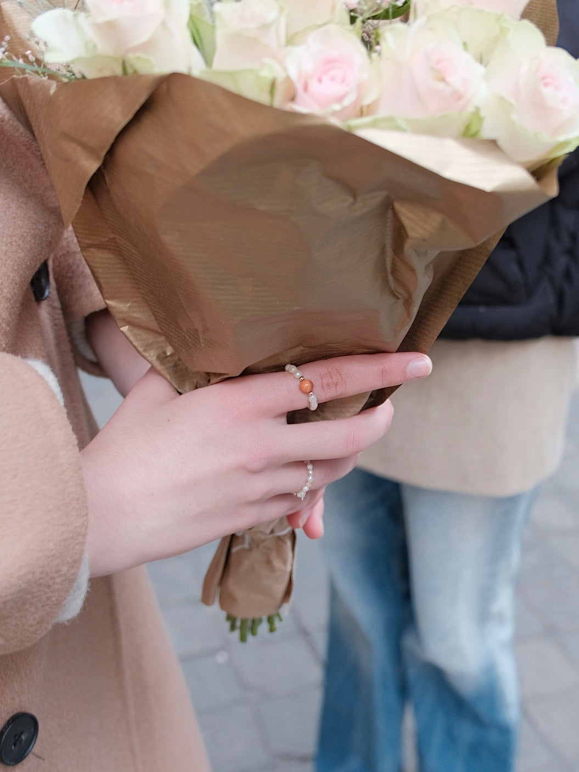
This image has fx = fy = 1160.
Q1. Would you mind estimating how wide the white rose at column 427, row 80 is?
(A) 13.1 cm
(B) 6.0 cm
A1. (B) 6.0 cm

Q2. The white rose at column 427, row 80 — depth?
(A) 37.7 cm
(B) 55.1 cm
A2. (B) 55.1 cm

